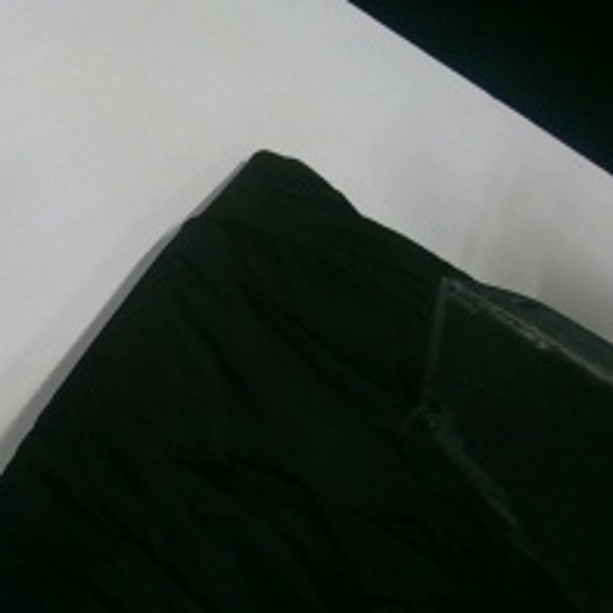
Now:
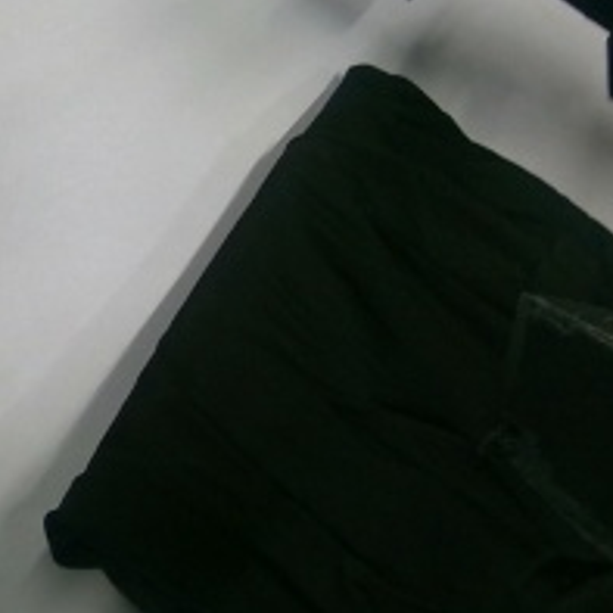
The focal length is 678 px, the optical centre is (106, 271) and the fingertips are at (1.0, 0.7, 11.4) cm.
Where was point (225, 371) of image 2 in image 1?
[99, 438]
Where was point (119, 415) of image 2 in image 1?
out of view
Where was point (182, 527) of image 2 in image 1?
[47, 581]
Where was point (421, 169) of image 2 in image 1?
[309, 245]
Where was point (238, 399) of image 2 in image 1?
[108, 463]
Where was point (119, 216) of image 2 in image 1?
[19, 297]
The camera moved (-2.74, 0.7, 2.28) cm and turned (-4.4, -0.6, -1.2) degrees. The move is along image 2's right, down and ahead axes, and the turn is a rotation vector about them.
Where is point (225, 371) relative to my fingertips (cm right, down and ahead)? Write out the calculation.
In image 1: (99, 438)
Lens distortion: small
Corrected for the turn = (99, 438) rotated by (4.4, 0.6, 1.2) degrees = (103, 384)
Parallax in x = 103 - 225 = -122 px
Pixels from centre = 103 - 106 = -3 px
Depth = (focal length * move right - pixels from centre * move ahead) / parallax = (678 * (-2.74) - (-3) * 2.28) / (-122) = (-1857.72 - (-6.84)) / (-122) = -1850.88 / (-122) = 15.2 cm
Right of the camera = (x - centre x) * depth / focal length = (225 - 106) * 15.2 / 678 = 2.7 cm
Down from the camera = (y - centre y) * depth / focal length = (371 - 271) * 15.2 / 678 = 2.2 cm
From the fingertips = (right, down, depth) - fingertips = (2.7, 2.2, 15.2) - (1.0, 0.7, 11.4) = (1.7, 1.5, 3.8) cm
Between the fingers? no
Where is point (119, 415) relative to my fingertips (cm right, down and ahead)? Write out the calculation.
In image 1: out of view, so can't triangulate
Depth ~ 14.0 cm
Right of the camera = (x - centre x) * depth / focal length = (119 - 106) * 14.0 / 678 = 0.3 cm
Down from the camera = (y - centre y) * depth / focal length = (415 - 271) * 14.0 / 678 = 3.0 cm
From the fingertips = (right, down, depth) - fingertips = (0.3, 3.0, 14.0) - (1.0, 0.7, 11.4) = (-0.7, 2.3, 2.6) cm
Between the fingers? no
